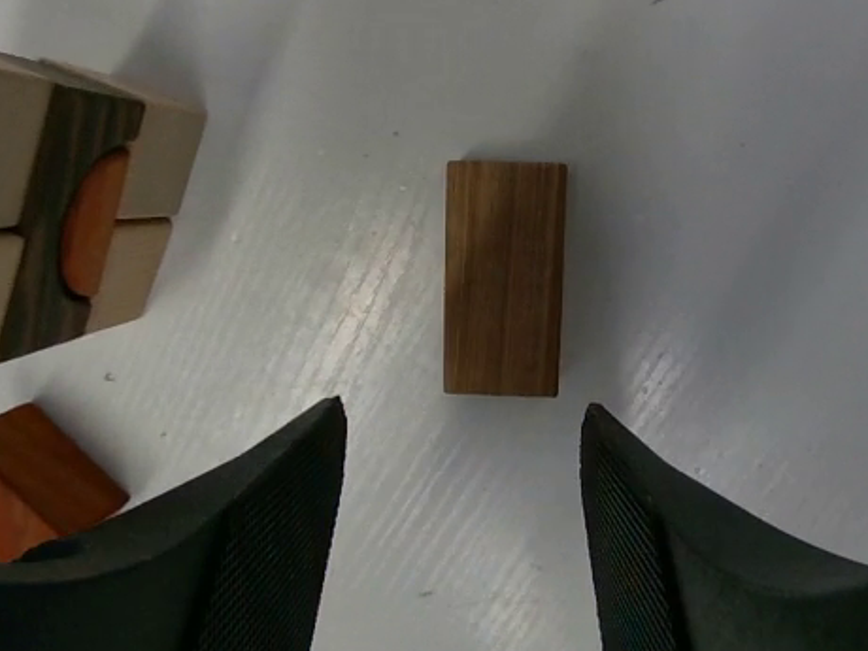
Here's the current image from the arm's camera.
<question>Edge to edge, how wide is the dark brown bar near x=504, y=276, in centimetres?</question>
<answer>~3.0 cm</answer>
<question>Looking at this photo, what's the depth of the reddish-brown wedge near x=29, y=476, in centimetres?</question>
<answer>~19.6 cm</answer>
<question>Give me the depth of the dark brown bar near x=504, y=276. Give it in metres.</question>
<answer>~0.186 m</answer>
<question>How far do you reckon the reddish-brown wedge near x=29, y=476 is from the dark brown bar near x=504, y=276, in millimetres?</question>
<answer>~138 mm</answer>
